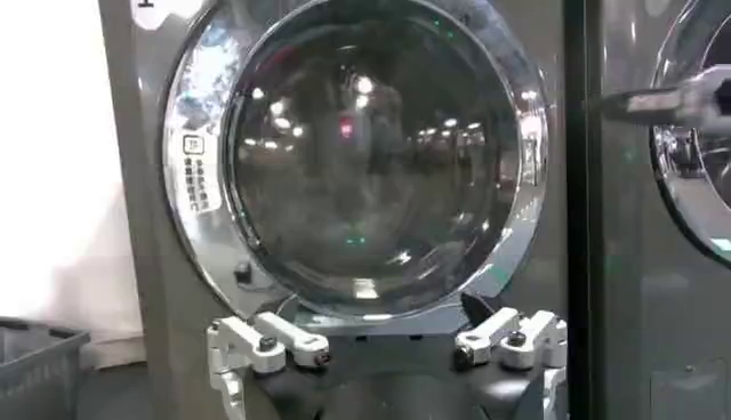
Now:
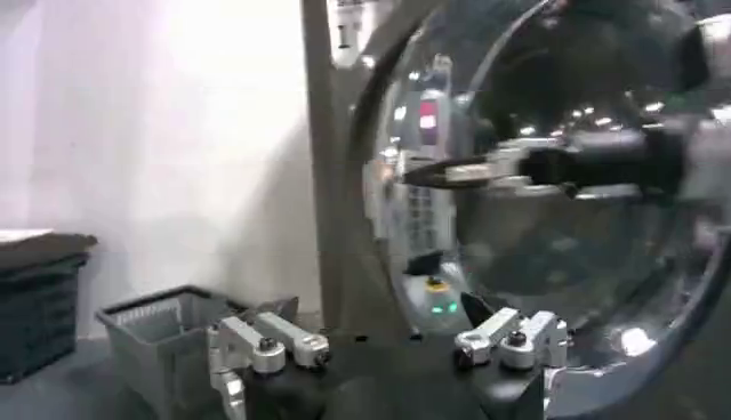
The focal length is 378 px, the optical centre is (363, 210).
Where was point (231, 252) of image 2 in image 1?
[65, 271]
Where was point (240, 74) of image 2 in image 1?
[68, 59]
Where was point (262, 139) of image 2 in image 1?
[102, 136]
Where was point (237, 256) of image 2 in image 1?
[73, 275]
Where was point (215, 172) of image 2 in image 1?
[38, 176]
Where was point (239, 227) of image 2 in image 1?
[75, 240]
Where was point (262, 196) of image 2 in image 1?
[105, 203]
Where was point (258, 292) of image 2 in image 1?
[105, 316]
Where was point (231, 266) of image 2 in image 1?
[66, 288]
